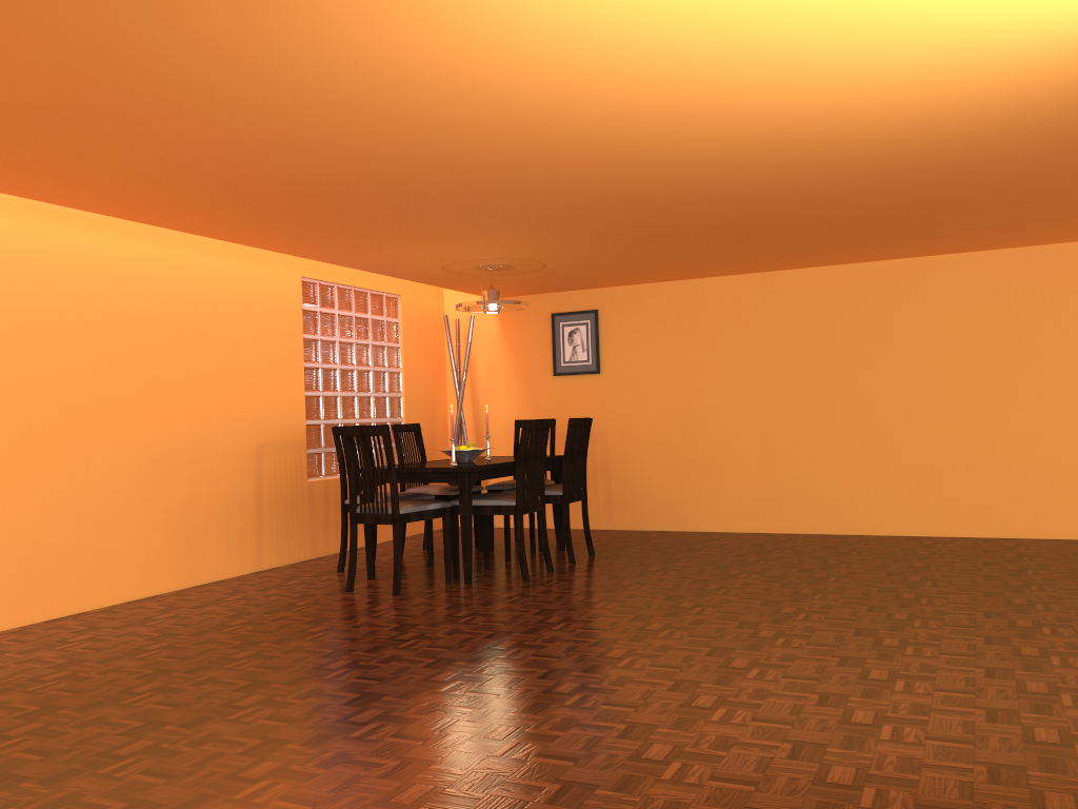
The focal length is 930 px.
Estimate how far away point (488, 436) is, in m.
5.456
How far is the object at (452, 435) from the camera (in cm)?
495.3
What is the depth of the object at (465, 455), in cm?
522.2
